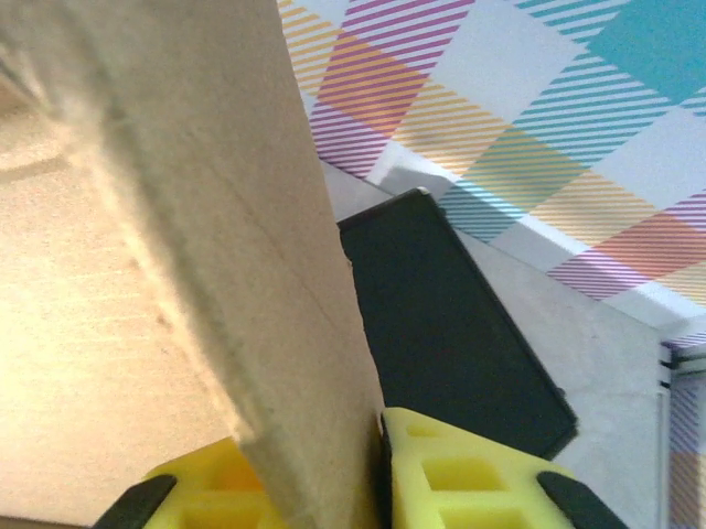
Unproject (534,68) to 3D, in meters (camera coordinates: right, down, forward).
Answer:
(0.149, -0.158, 0.345)

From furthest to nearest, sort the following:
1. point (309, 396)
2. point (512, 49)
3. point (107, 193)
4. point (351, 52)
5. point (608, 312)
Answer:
point (608, 312), point (351, 52), point (512, 49), point (309, 396), point (107, 193)

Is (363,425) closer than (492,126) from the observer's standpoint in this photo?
Yes

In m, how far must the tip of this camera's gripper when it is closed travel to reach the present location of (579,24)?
0.340

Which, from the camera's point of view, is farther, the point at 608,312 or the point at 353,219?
the point at 608,312

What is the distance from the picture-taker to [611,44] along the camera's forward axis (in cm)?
31.0

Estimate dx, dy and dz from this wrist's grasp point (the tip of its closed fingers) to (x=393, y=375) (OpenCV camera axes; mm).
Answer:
(38, 61, 288)

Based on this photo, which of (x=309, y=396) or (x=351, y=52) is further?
(x=351, y=52)

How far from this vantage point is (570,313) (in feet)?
1.806

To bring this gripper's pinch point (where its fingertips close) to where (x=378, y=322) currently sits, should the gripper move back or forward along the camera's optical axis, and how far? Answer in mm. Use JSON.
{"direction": "forward", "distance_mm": 303}

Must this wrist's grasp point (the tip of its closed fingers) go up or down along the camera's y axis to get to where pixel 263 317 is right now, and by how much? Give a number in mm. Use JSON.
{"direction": "up", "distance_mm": 28}

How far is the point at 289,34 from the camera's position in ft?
1.305

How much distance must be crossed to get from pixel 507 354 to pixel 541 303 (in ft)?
0.496

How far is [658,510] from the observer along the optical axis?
487mm

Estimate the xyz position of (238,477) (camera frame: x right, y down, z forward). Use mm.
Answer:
(-18, 34, 70)

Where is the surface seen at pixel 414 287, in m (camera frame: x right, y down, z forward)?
(0.064, 0.020, 0.418)

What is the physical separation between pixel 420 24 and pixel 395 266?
0.208 m

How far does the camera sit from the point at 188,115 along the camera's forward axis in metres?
0.051

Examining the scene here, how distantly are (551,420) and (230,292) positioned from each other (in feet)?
1.450

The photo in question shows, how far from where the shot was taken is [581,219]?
0.462 metres

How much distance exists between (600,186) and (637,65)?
0.421ft

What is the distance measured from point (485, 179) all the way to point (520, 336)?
0.168 meters

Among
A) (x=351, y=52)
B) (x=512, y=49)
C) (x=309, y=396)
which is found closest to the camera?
(x=309, y=396)

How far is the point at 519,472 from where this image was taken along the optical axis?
0.064 m

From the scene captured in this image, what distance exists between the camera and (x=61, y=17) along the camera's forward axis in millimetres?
39

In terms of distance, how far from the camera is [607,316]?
568 mm

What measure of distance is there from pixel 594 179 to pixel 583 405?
26.8cm
